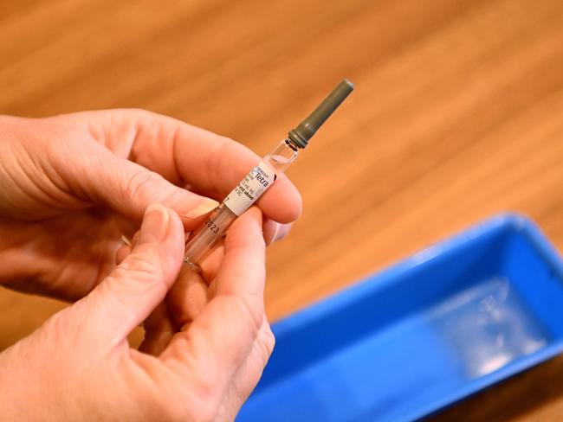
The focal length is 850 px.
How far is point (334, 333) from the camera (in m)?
0.36
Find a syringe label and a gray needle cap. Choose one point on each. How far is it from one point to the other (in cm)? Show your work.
Syringe label: pixel (250, 188), depth ≈ 28.8 cm
Gray needle cap: pixel (320, 114), depth ≈ 27.3 cm
Offset in the image plane ≈ 3.3 cm
Depth offset = 28.8 - 27.3 = 1.5 cm
Straight-line distance = sqrt(offset in the image plane^2 + depth offset^2) = sqrt(3.3^2 + 1.5^2) = 3.6 cm
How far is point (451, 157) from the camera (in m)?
0.39
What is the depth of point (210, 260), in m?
0.30
